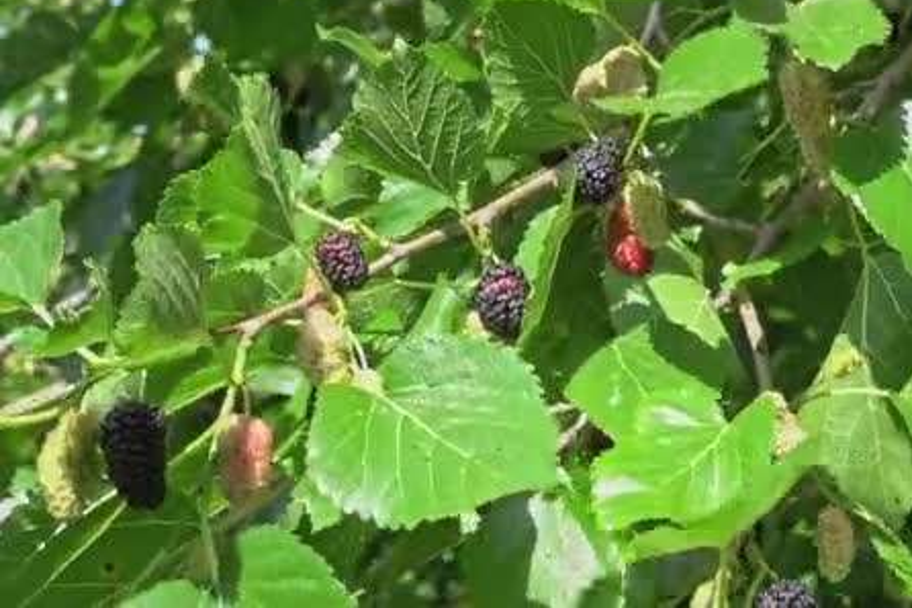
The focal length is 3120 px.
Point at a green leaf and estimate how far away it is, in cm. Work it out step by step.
Pixel: (434, 435)
Edges: (307, 463), (544, 408)
Span in the image = √((544 - 307)² + (463 - 408)²) = 243 px
Real span ≈ 5.5 cm
Depth = focal length × real span / span in the image = 3120 × 5.5 / 243 = 70.6 cm
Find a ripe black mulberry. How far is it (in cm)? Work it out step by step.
Pixel: (135, 453)
Edges: (127, 400), (144, 508)
Span in the image = √((144 - 127)² + (508 - 400)²) = 109 px
Real span ≈ 2.5 cm
Depth = focal length × real span / span in the image = 3120 × 2.5 / 109 = 71.6 cm
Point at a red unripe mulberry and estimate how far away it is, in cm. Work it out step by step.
Pixel: (246, 457)
Edges: (240, 502), (250, 416)
Span in the image = √((250 - 240)² + (502 - 416)²) = 87 px
Real span ≈ 2.0 cm
Depth = focal length × real span / span in the image = 3120 × 2.0 / 87 = 71.7 cm
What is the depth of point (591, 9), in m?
0.774
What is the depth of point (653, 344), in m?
0.766
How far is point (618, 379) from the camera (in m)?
0.751
